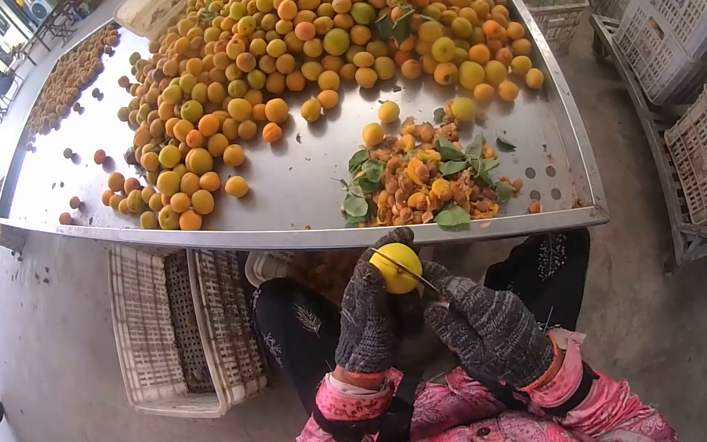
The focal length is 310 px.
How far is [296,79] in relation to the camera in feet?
1.735

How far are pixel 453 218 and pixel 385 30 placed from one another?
37.4cm

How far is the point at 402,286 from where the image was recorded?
25.6 centimetres

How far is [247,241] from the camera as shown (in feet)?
1.406

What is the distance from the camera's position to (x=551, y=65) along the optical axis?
420 mm

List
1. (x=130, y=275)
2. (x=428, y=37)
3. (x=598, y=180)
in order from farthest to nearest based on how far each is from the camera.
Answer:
(x=130, y=275), (x=428, y=37), (x=598, y=180)

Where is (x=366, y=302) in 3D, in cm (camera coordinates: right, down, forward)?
(1.1, 6.8, 25.2)

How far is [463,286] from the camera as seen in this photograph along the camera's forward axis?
0.236 metres

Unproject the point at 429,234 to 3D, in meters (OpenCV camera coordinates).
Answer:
(0.098, 0.018, 0.392)

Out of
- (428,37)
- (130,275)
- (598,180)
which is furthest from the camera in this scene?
(130,275)

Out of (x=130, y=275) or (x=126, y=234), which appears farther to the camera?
(x=130, y=275)

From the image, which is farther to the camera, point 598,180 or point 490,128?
point 490,128

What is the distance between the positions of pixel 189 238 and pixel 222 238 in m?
0.065

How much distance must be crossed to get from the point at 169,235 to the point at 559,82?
0.718 meters

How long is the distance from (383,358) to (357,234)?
7.21 inches

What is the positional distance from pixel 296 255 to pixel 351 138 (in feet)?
1.291

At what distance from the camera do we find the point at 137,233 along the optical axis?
0.470 metres

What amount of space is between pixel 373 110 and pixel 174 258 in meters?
0.811

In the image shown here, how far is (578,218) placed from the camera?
1.154ft

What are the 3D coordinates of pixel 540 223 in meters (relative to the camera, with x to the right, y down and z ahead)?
(0.255, 0.011, 0.367)

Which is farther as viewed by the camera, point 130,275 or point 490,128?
point 130,275

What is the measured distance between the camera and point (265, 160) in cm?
53.3

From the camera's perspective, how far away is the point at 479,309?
22.7 cm
